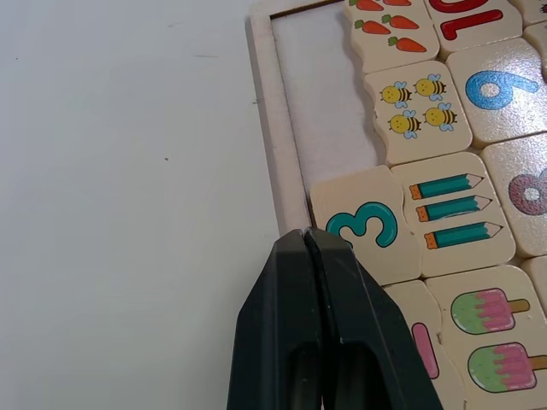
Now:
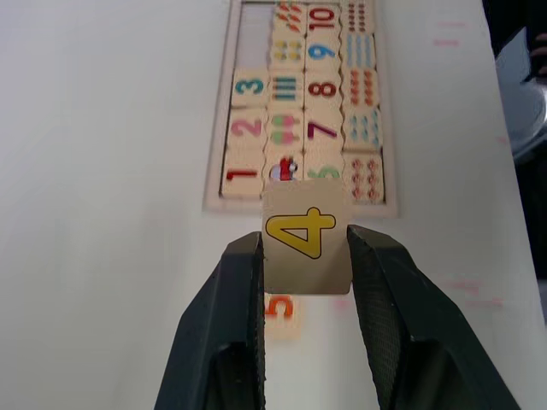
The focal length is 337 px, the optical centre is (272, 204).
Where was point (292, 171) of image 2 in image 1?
out of view
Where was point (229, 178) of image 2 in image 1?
out of view
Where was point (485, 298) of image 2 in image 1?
out of view
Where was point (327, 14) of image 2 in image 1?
out of view
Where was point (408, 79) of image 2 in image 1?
out of view
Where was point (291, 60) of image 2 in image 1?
[434, 126]
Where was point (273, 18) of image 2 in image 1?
[350, 35]
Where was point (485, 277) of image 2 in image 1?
out of view
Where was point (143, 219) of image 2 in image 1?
out of view
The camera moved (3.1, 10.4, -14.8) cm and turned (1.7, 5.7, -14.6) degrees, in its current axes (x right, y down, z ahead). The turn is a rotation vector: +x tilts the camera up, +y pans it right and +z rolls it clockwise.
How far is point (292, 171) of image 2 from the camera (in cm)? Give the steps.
In image 1: out of view, so can't triangulate
Estimated depth ~ 23.1 cm
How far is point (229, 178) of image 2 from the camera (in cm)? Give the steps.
In image 1: out of view, so can't triangulate
Estimated depth ~ 23.1 cm
